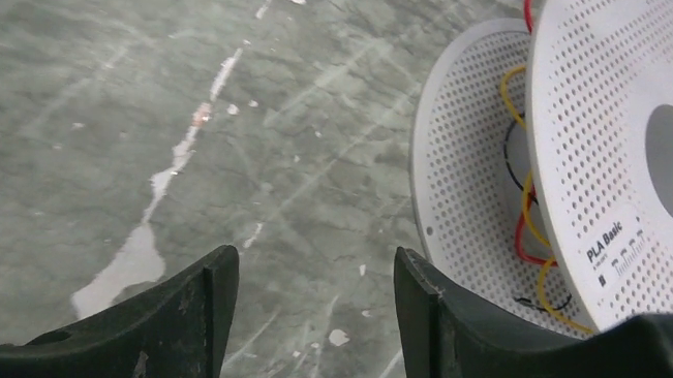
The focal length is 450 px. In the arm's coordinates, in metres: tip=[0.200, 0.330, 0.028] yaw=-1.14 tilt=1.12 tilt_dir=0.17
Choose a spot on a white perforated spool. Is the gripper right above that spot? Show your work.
White perforated spool: pixel (630, 51)
Where the gripper would land: (288, 262)
Gap right in the picture: about 0.125 m
Gap up in the picture: about 0.088 m
Picture right, in the arm's axes = (cos(yaw), sin(yaw)) = (cos(-1.14), sin(-1.14)) = (0.418, -0.909)
Picture up, in the arm's axes = (-sin(yaw), cos(yaw)) = (0.909, 0.418)
Move = gap right * picture right + gap up * picture up = 0.125 * (0.418, -0.909) + 0.088 * (0.909, 0.418) = (0.132, -0.077) m
Target = tip + move = (0.200, 0.330) + (0.132, -0.077) = (0.332, 0.253) m
Distance to move = sqrt(0.132^2 + (-0.077)^2) = 0.153 m
Lined up (within 0.02 m)? 0.153 >= 0.02, so no
